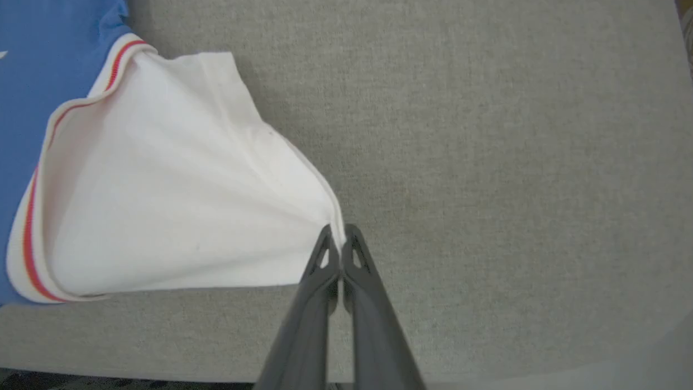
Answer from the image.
[request] Between point <133, 236> and point <317, 96>, what's the distance? Report lengths in inches. Format: JSON
[reply] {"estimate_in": 4.7}
[request] Where along the depth axis is point <328, 56>, counting from the camera? Report lengths in inches. Format: JSON
[reply] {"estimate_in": 6.3}
[request] What depth does the camera see point <133, 236> at? Report lengths in inches. Format: JSON
[reply] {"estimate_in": 5.2}
[request] What is the true 3D distance from point <102, 68> to point <544, 337>? Report lengths in inches. Format: JSON
[reply] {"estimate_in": 11.8}
[request] What's the depth to point <102, 68>? Report lengths in inches. Format: JSON
[reply] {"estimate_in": 5.8}
[request] Estimate how far from the lens point <178, 17> is. Report lengths in inches. Format: JSON
[reply] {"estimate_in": 6.4}
